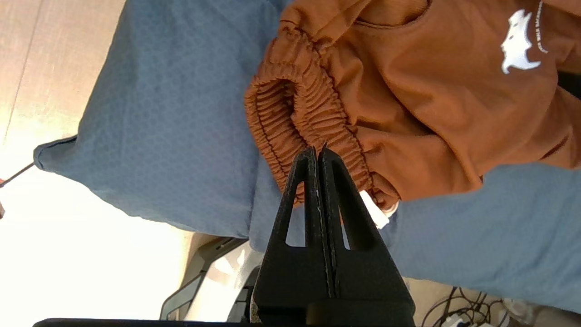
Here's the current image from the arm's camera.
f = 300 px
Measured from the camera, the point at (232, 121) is 25 centimetres away.
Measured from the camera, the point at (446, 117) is 24 centimetres away.
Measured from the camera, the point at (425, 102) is 24 centimetres away.
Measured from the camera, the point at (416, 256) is 37 centimetres away.
